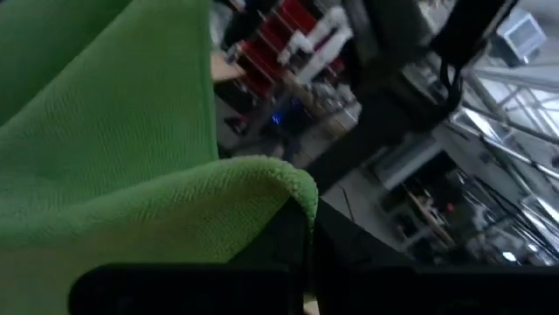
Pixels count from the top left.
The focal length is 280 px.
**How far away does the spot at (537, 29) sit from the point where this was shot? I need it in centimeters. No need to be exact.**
347 centimeters from the camera.

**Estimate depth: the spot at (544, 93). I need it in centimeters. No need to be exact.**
I'd estimate 425 centimeters.

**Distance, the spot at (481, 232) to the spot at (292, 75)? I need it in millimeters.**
I'd say 4206 millimeters.

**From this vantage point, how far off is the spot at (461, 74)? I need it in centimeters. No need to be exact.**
I'd say 34 centimeters.

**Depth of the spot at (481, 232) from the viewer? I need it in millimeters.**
It's about 4396 millimeters away.

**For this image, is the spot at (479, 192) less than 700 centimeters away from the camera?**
Yes

